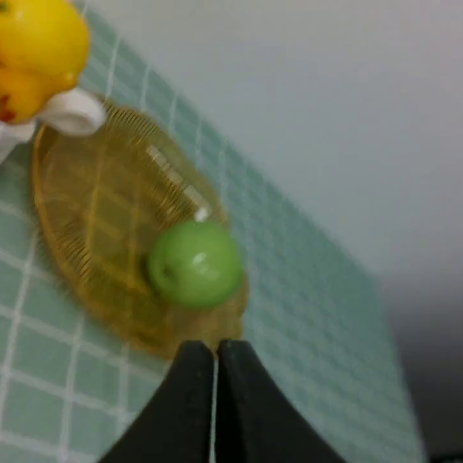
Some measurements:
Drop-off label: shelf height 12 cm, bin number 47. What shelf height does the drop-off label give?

12 cm

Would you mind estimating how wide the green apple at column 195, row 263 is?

roughly 2.7 inches

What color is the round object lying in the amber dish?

Green

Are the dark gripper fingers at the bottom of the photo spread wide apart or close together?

close together

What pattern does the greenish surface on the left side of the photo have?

It has a grid of pale lines that form squares.

